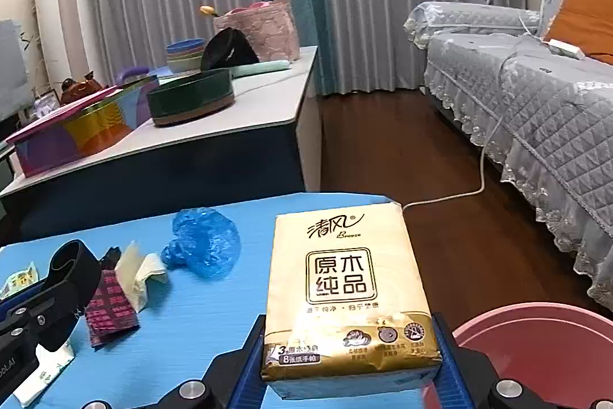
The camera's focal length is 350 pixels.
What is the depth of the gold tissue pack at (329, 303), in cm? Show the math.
Physical size: about 5.1 cm
Opposite edges: (267, 311), (424, 293)
Apparent size = sqrt((424 - 267)^2 + (311 - 293)^2) = 158 px
Distance from the camera = focal length * physical size / apparent size = 350 * 5.1 / 158 = 11.3 cm
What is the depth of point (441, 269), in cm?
77.2
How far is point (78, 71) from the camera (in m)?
1.399
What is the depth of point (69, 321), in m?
0.157
